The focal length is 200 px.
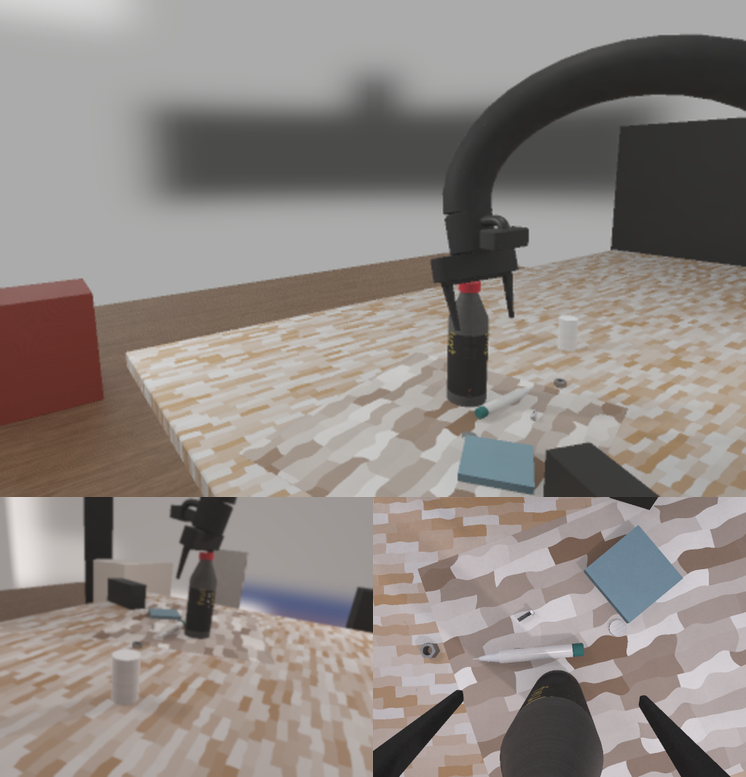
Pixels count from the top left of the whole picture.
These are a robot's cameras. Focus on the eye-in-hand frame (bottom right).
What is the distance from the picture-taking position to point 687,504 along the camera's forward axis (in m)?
0.223

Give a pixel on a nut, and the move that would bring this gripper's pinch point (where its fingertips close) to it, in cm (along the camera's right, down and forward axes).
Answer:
[425, 651], offset (-14.7, -1.6, 11.7)

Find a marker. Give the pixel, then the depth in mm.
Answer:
(535, 653), 210 mm

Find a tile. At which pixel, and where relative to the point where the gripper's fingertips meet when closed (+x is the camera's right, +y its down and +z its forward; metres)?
(633, 574), offset (0.086, -0.101, 0.108)

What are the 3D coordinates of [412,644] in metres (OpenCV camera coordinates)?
(-0.170, 0.009, 0.227)

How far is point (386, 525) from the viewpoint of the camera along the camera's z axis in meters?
0.229

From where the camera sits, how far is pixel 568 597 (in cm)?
22.4

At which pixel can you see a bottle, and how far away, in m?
(553, 732), 0.089 m

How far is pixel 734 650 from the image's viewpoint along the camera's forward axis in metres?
0.221

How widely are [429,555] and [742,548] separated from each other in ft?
1.174

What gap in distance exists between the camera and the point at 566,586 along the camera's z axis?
225 millimetres

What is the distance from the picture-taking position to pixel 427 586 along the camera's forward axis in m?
0.227

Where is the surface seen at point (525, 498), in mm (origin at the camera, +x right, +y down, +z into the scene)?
(-39, -160, 226)

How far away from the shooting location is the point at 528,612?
0.220 m

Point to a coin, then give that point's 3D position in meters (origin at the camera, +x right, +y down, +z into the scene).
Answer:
(617,628), at (0.065, -0.010, 0.221)

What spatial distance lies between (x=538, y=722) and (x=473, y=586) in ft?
0.614

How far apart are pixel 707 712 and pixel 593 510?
26.4 centimetres

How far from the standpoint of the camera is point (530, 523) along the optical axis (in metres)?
0.226

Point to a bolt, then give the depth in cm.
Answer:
(526, 615), 21.9 cm

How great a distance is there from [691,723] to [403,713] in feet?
1.082
